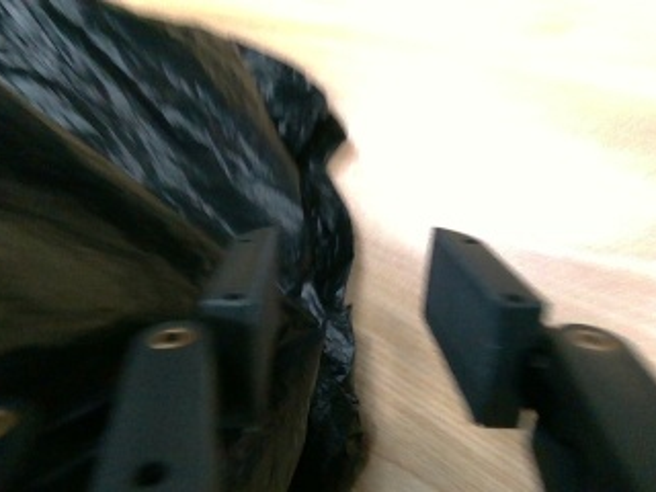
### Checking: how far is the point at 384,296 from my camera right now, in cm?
Roughly 16.0 cm from the viewpoint.

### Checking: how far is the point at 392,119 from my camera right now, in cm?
Roughly 18.2 cm from the viewpoint.

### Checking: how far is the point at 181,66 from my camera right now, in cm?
Roughly 21.0 cm from the viewpoint.

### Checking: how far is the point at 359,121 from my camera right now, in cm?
Roughly 18.8 cm from the viewpoint.

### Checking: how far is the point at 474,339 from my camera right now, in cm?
Roughly 8.3 cm from the viewpoint.

